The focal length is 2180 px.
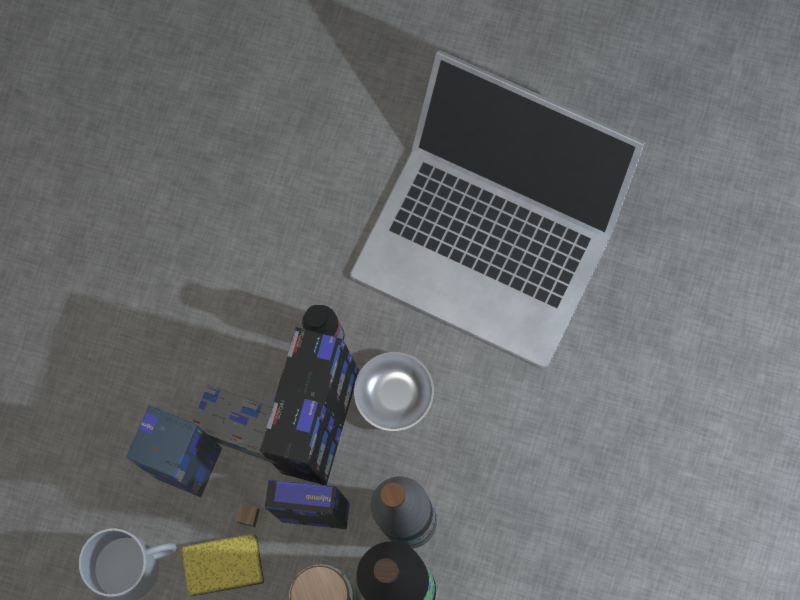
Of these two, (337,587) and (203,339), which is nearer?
(337,587)

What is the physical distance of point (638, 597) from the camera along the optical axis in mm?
2972

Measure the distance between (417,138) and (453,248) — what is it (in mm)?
165

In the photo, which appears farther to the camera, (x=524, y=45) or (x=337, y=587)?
(x=524, y=45)

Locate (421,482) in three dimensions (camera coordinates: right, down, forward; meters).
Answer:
(0.030, 0.253, 3.028)

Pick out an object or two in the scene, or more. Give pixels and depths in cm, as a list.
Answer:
- box (307,504): 285.2 cm

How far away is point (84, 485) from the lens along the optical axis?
3.063 metres

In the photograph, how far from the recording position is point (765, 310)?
304.2 cm

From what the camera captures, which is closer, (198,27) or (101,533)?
(101,533)

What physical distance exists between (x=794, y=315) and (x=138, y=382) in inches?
36.41

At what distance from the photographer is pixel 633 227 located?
121.29 inches

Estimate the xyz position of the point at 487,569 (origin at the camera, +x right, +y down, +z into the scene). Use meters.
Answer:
(0.120, 0.370, 2.996)

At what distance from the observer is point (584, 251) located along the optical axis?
306.6 centimetres

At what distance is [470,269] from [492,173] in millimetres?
139

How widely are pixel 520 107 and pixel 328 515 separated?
2.012 ft

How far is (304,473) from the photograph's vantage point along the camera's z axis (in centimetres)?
295.0

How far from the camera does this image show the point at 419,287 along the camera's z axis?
307.4 cm

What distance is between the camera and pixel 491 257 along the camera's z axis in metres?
3.074
